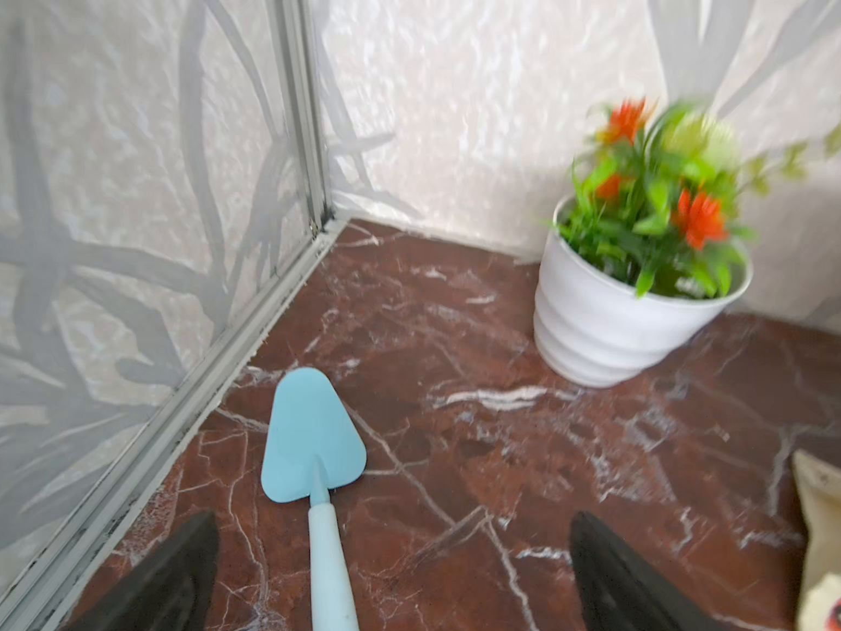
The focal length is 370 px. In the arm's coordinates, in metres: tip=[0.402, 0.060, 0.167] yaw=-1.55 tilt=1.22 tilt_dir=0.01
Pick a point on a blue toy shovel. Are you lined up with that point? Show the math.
Blue toy shovel: pixel (311, 435)
Spot straight below the gripper: (387, 621)
Error right in the picture ≈ -0.058 m
Error up in the picture ≈ 0.101 m
Picture right, in the arm's axes = (cos(yaw), sin(yaw)) = (cos(-1.55), sin(-1.55)) = (0.021, -1.000)
Picture up, in the arm's axes = (-sin(yaw), cos(yaw)) = (1.000, 0.021)
Move = error right * picture right + error up * picture up = -0.058 * (0.021, -1.000) + 0.101 * (1.000, 0.021) = (0.100, 0.060) m
Target = tip + move = (0.402, 0.060) + (0.100, 0.060) = (0.502, 0.120) m
Distance to move = sqrt(0.100^2 + 0.060^2) = 0.117 m
Lined up (within 0.02 m)? 0.117 >= 0.02, so no
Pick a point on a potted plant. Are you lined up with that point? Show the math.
Potted plant: pixel (634, 272)
Spot straight below the gripper: (387, 621)
Error right in the picture ≈ 0.154 m
Error up in the picture ≈ 0.155 m
Picture right, in the arm's axes = (cos(yaw), sin(yaw)) = (cos(-1.55), sin(-1.55)) = (0.021, -1.000)
Picture up, in the arm's axes = (-sin(yaw), cos(yaw)) = (1.000, 0.021)
Move = error right * picture right + error up * picture up = 0.154 * (0.021, -1.000) + 0.155 * (1.000, 0.021) = (0.158, -0.151) m
Target = tip + move = (0.402, 0.060) + (0.158, -0.151) = (0.560, -0.091) m
Distance to move = sqrt(0.158^2 + (-0.151)^2) = 0.219 m
Lined up (within 0.02 m)? 0.219 >= 0.02, so no
